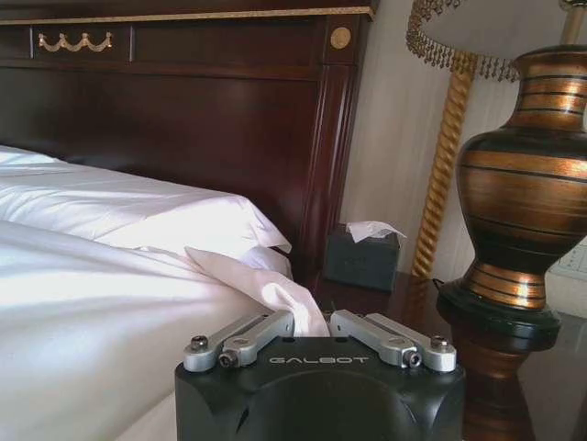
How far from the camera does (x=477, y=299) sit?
0.522 meters

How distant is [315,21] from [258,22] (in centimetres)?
14.9

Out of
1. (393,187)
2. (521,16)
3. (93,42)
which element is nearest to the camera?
(521,16)

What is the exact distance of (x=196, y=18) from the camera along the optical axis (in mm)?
902

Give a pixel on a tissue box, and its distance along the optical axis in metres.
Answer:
[363,256], 0.580 metres

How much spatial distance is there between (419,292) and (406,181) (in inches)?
11.73

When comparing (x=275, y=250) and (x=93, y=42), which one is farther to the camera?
(x=93, y=42)

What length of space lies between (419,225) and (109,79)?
0.983 m

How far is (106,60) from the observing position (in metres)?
1.066

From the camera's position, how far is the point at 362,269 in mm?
584

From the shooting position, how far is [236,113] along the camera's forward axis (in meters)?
0.902

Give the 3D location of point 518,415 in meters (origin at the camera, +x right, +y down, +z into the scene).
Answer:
(0.220, 0.184, 0.341)

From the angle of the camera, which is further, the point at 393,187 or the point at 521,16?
the point at 393,187

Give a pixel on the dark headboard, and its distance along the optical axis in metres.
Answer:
(183, 119), 0.977 metres

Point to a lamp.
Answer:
(522,211)

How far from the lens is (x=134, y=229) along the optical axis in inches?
22.03

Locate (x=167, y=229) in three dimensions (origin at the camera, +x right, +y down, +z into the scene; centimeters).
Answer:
(-20.4, 0.9, 59.8)

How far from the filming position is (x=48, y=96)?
3.957 ft

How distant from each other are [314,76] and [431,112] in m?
0.266

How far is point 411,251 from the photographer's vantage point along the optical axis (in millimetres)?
819
